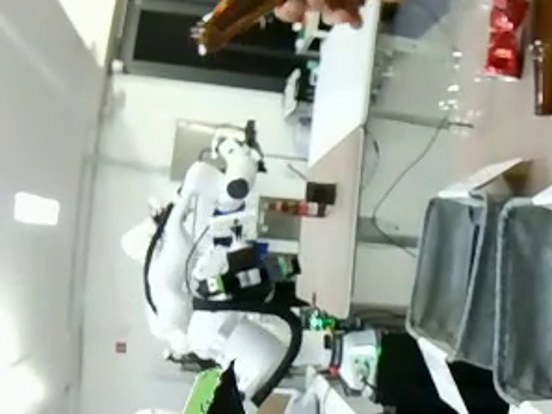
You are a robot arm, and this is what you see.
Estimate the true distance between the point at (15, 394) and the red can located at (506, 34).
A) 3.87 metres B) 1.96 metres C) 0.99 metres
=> A
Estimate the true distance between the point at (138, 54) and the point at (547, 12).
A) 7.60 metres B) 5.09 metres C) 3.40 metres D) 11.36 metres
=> B
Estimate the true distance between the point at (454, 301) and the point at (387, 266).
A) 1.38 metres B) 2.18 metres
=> A
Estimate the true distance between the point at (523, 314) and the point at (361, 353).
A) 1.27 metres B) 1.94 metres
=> A
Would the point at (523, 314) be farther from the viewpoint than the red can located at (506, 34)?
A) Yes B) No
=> B
